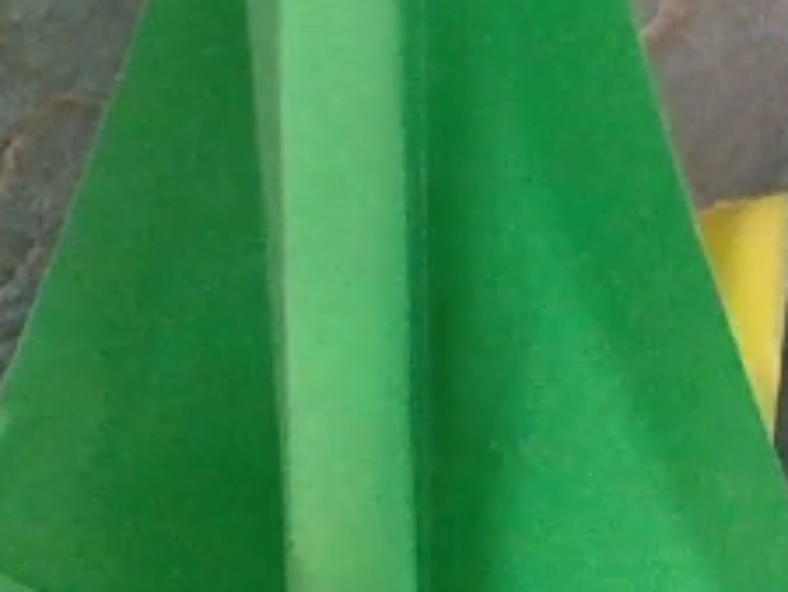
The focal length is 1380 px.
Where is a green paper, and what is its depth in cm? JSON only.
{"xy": [376, 408], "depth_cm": 9.1}
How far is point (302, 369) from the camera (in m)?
0.084
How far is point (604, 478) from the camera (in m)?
0.104
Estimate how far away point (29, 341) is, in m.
0.105
